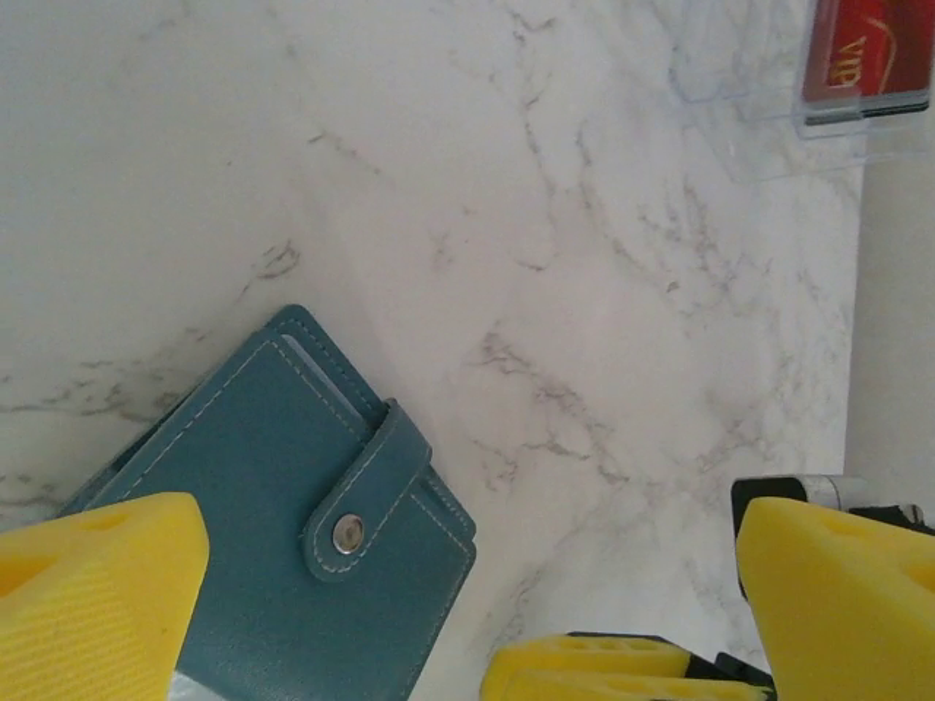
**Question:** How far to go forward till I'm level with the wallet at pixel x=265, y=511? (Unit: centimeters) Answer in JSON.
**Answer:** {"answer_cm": 2.9}

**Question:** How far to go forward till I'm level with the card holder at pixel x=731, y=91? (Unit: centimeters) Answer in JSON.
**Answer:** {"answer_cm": 32.4}

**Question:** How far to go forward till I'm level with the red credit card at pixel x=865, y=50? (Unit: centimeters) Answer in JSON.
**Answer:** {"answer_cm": 26.9}

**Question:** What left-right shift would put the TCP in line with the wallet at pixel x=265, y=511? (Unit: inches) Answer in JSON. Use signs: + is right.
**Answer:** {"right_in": -1.9}

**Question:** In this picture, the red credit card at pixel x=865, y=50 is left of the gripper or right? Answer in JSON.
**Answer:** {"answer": "right"}

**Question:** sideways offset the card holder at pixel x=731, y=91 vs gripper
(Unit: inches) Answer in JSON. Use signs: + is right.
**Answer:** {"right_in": 6.3}

